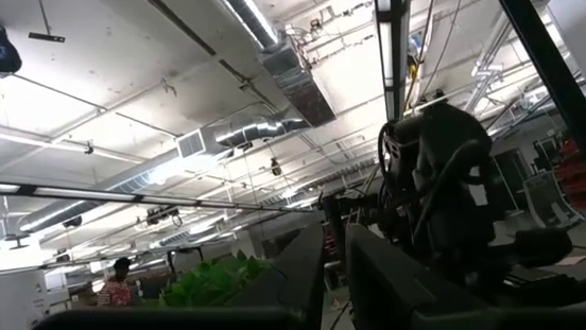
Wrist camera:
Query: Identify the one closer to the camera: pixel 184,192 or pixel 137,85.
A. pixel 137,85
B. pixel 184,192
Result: A
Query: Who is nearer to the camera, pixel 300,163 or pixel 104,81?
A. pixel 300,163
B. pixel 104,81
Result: B
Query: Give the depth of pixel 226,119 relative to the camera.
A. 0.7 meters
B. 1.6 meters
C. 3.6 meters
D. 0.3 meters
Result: C
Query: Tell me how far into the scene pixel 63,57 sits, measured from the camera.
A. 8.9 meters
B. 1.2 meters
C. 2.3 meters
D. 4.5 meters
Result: C
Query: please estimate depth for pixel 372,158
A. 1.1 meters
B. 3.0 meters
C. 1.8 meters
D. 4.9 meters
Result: D
